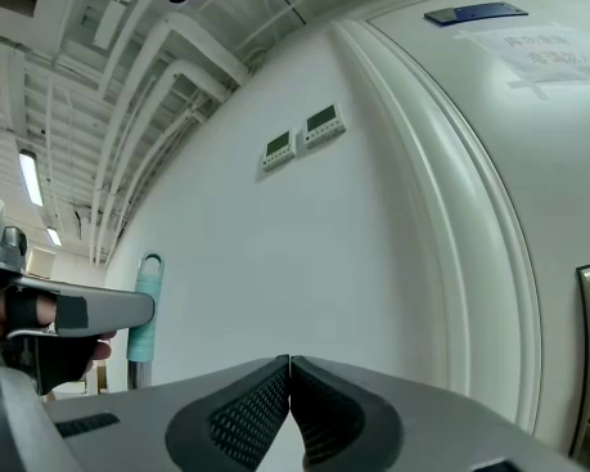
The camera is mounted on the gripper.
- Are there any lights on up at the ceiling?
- Yes, there are lit ceiling lights on the left.
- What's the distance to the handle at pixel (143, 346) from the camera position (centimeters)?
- 11.8 centimetres
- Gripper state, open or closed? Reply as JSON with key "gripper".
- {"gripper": "closed"}
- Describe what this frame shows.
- A wrist-camera view of a white wall next to a door, with two small panels with screens on the wall, a teal-handled pole on the left, and pipes along the ceiling.
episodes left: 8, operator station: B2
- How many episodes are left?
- 8 episodes
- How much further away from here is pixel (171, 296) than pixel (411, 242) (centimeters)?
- 33.2 centimetres
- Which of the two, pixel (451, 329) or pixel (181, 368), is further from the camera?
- pixel (181, 368)
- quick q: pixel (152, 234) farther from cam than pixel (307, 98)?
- yes
